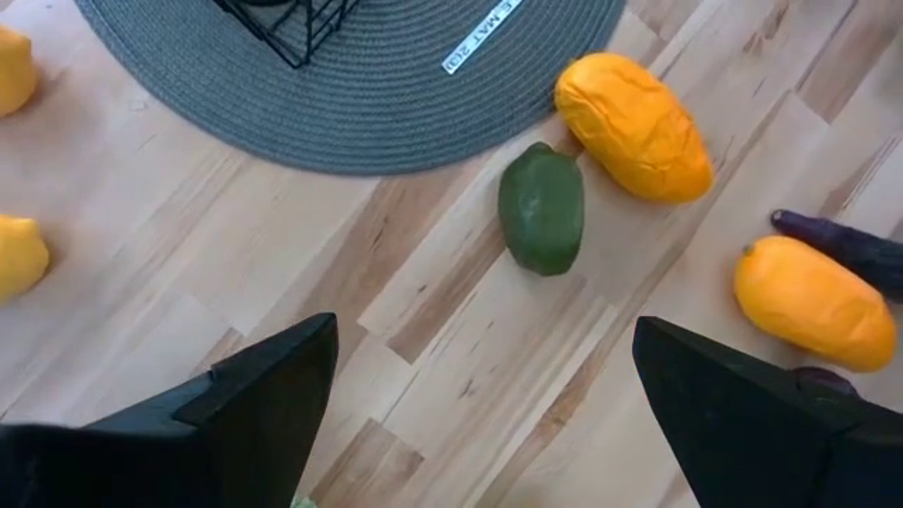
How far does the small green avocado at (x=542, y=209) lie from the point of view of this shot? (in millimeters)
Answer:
About 254 millimeters from the camera.
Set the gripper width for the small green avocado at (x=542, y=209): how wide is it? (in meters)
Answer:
Somewhere near 0.049 meters.
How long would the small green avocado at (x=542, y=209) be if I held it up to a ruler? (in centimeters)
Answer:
I make the small green avocado at (x=542, y=209) about 7.9 centimeters.
